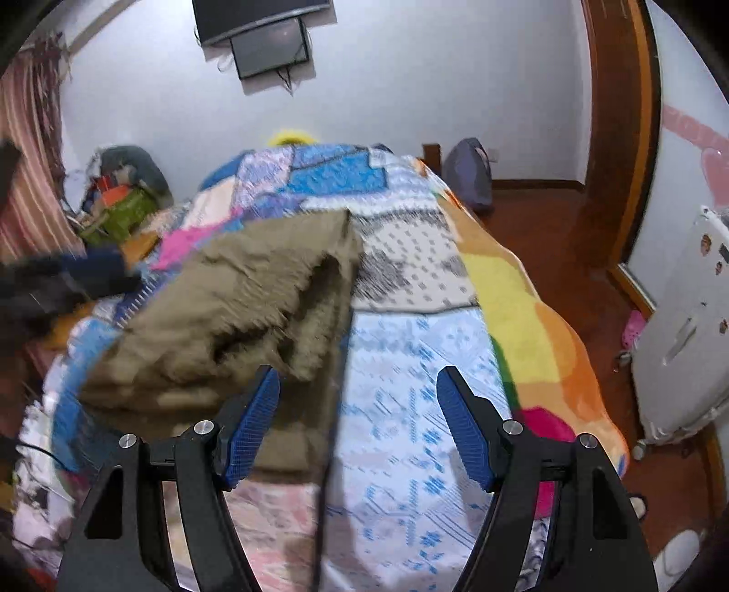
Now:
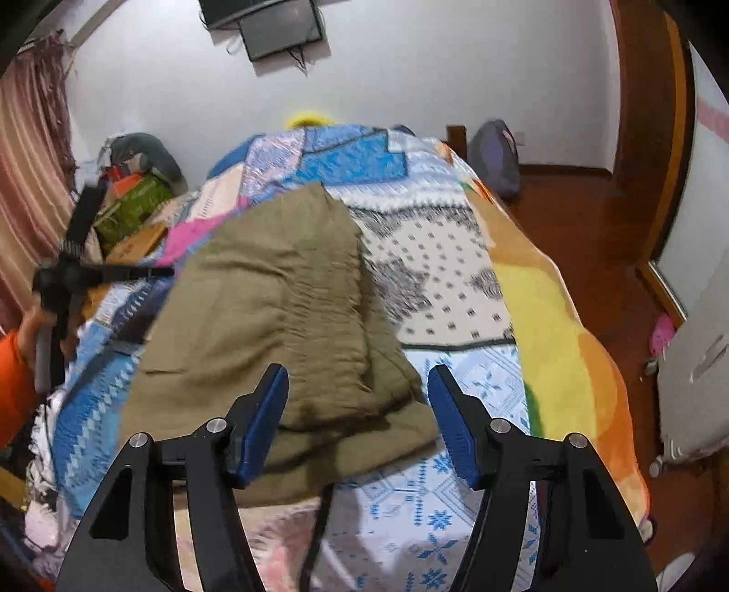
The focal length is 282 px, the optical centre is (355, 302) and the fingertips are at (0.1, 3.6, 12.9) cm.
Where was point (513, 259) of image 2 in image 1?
[478, 250]
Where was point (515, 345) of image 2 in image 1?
[479, 308]
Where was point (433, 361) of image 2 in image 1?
[414, 323]
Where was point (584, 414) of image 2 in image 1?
[544, 358]
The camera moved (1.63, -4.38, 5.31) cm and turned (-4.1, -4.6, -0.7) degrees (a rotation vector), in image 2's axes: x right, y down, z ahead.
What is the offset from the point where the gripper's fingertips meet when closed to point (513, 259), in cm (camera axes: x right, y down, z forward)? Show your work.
Match in image 1: (478, 250)
Lens distortion: large, but it mostly cancels out here
Without the rotation = (478, 250) rotated by (4.1, 4.6, 0.7) degrees = (509, 228)
Disparity in y = 228 - 259 = -31 px
Pixels from centre = 228 - 302 = -74 px
Depth = (focal length * move down - pixels from centre * move ahead) / disparity = (282 * (-4.38) - (-74) * 5.31) / (-31) = (-1235.16 - (-392.94)) / (-31) = -842.22 / (-31) = 27.2 cm
Right of the camera: about 17.3 cm
Down from the camera: about -4.7 cm
From the fingertips = (right, down, depth) - fingertips = (17.3, -4.7, 27.2) - (0.1, 3.6, 12.9) = (17.2, -8.3, 14.3) cm
Would the fingertips close on that exact spot? no
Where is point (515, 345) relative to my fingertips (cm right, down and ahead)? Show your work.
Match in image 1: (479, 308)
Lens distortion: too large to triangulate
Depth: about 19.2 cm
Right of the camera: about 12.4 cm
Down from the camera: about 3.3 cm
From the fingertips = (right, down, depth) - fingertips = (12.4, 3.3, 19.2) - (0.1, 3.6, 12.9) = (12.3, -0.3, 6.3) cm
Would the fingertips close on that exact spot? no
